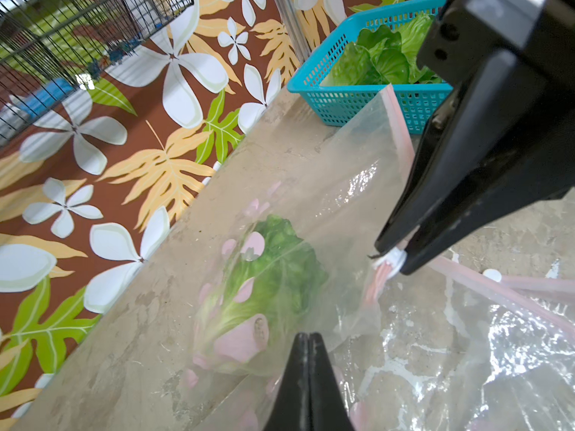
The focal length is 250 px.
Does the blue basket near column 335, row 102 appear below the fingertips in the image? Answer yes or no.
No.
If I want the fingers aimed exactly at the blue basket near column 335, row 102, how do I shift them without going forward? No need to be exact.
Approximately 46 mm to the right and 36 mm up.
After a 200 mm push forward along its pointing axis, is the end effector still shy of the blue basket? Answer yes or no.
Yes.
